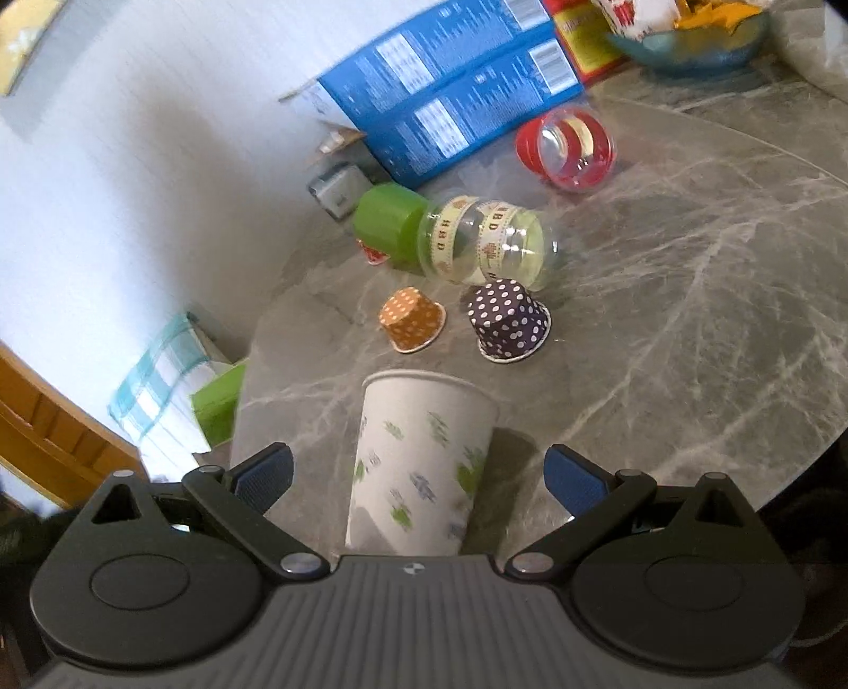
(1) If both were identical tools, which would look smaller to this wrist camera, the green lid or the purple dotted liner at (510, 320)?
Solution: the green lid
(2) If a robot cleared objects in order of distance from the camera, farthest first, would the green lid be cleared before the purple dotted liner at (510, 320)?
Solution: yes
